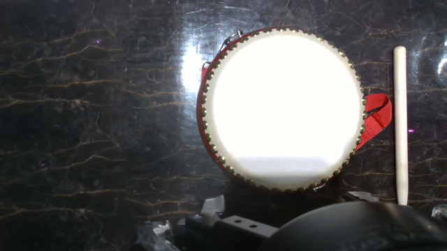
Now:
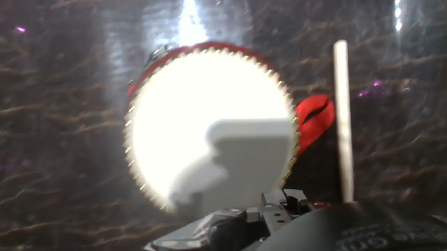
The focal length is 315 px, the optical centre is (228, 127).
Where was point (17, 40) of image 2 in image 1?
[108, 22]
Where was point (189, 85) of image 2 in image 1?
[265, 61]
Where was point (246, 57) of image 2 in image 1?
[319, 41]
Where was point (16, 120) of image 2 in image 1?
[97, 92]
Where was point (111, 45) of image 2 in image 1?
[188, 34]
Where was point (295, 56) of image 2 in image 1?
[356, 57]
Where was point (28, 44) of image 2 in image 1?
[116, 26]
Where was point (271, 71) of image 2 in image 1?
[341, 56]
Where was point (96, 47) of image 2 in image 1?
[175, 34]
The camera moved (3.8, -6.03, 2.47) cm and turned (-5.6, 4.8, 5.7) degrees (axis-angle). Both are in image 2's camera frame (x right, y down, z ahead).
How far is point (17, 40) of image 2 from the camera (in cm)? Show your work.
In image 1: (108, 22)
Lens distortion: small
Corrected for the turn = (108, 22) rotated by (5.6, -4.8, -5.7) degrees = (59, -3)
Shift in y = -3 − 40 = -43 px
Pixels from centre = -3 − 127 = -130 px
Depth = (focal length × move down − pixels from centre × move ahead) ÷ shift = (315 × (-6.03) − (-130) × 2.47) ÷ (-43) = (-1899.45 − (-321.1)) ÷ (-43) = -1578.35 ÷ (-43) = 36.7 cm
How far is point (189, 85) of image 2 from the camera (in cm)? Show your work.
In image 1: (265, 61)
Lens distortion: small
Corrected for the turn = (265, 61) rotated by (5.6, -4.8, -5.7) degrees = (231, 26)
Shift in y = 26 − 85 = -59 px
Pixels from centre = 26 − 127 = -101 px
Depth = (focal length × move down − pixels from centre × move ahead) ÷ shift = (315 × (-6.03) − (-101) × 2.47) ÷ (-59) = (-1899.45 − (-249.47)) ÷ (-59) = -1649.98 ÷ (-59) = 28.0 cm
